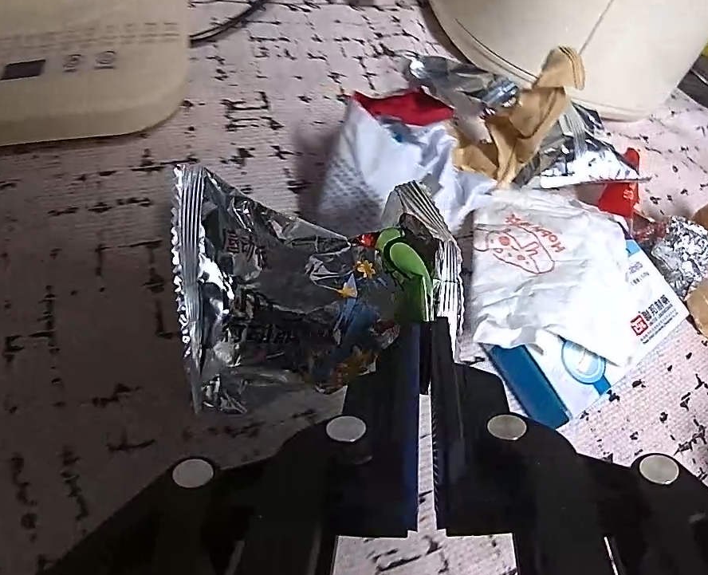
camera to the surface at (543, 180) distance pls -> 22.8 cm.
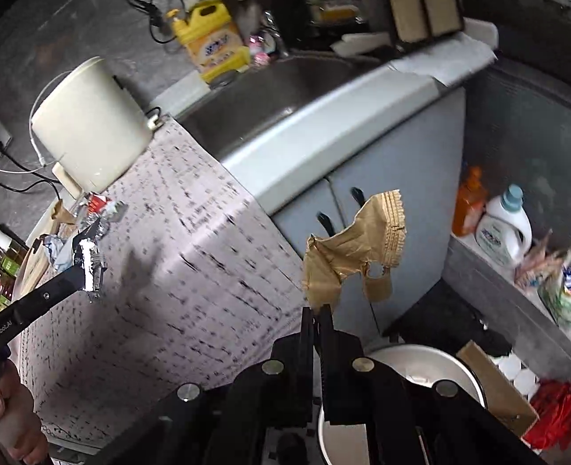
camera to the surface at (409, 345) distance pls -> 33.4 cm.
